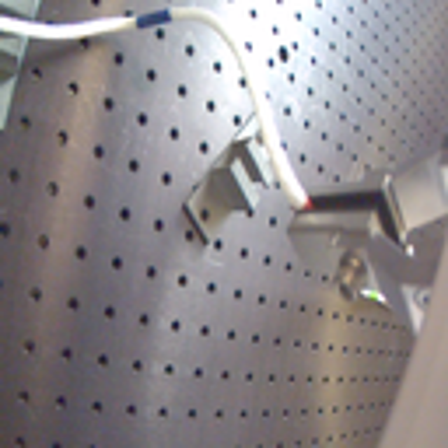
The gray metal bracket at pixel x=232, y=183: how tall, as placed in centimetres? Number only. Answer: 2.9
